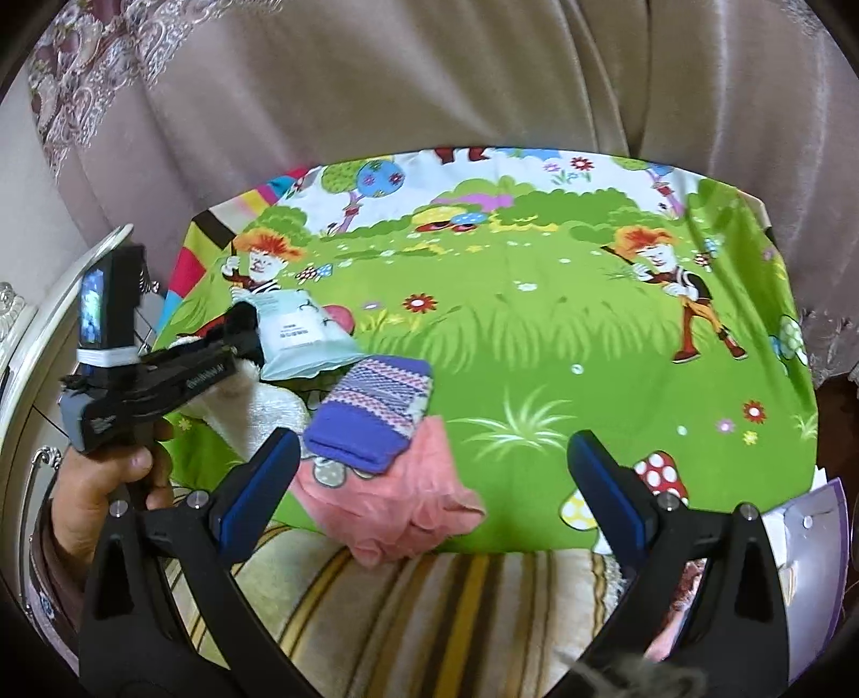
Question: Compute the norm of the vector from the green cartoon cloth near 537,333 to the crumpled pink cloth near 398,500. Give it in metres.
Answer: 0.211 m

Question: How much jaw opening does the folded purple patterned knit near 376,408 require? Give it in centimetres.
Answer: 7.2 cm

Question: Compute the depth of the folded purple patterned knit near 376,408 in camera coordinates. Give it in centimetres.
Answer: 23.6 cm

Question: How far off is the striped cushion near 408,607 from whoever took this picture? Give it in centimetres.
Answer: 13.7 cm

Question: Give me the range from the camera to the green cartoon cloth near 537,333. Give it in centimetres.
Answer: 32.2 cm

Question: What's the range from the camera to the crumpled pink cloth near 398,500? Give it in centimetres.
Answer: 19.3 cm

